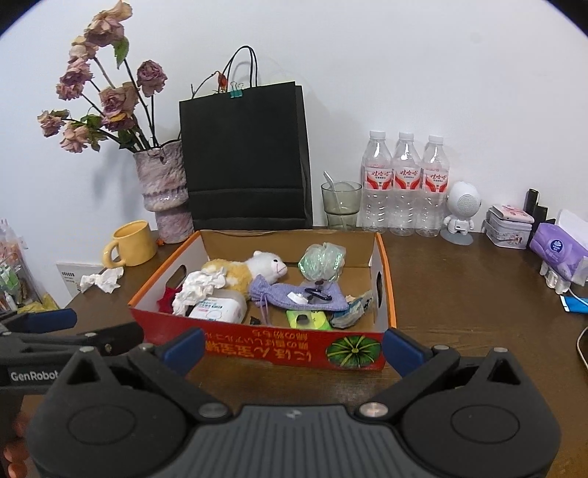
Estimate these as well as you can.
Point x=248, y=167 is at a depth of 19.7 in.
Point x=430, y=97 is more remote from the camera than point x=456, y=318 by 4.1 in.
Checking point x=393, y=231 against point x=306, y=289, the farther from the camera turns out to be point x=393, y=231.
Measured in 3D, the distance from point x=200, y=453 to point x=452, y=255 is 22.6 in.
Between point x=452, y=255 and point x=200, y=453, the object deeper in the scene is point x=452, y=255.
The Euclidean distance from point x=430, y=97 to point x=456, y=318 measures 17.7 in.
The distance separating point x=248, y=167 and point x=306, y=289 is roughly 10.4 in.
